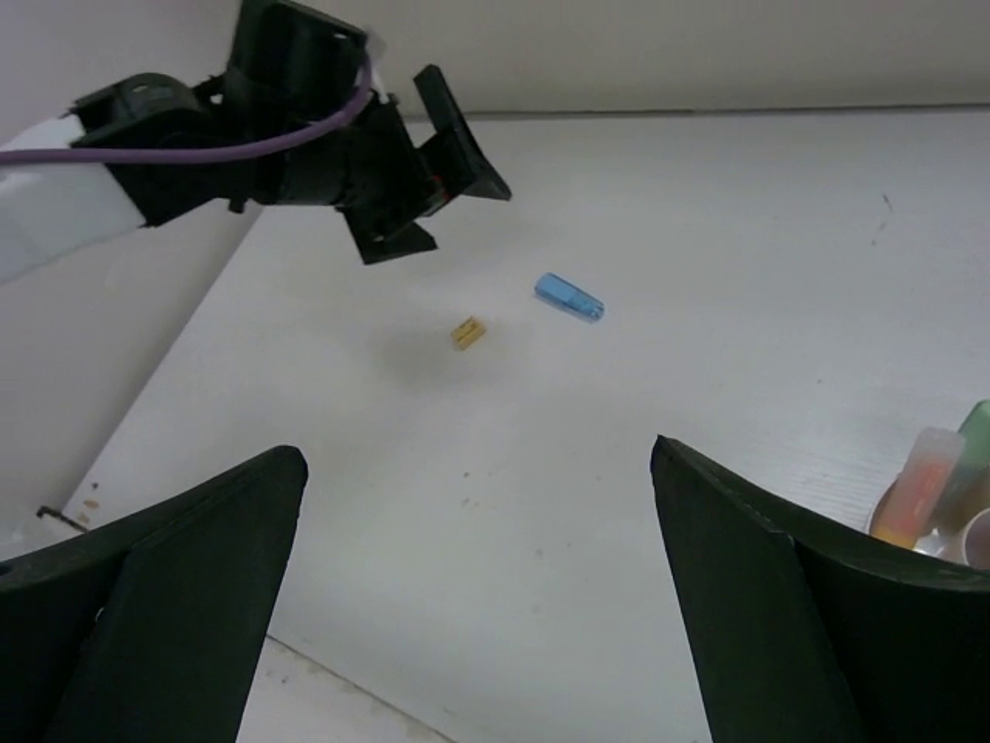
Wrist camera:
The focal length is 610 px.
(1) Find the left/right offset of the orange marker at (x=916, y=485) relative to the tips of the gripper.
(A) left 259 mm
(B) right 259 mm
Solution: (B) right 259 mm
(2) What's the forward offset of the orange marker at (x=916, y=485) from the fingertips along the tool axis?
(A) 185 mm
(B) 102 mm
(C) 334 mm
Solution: (B) 102 mm
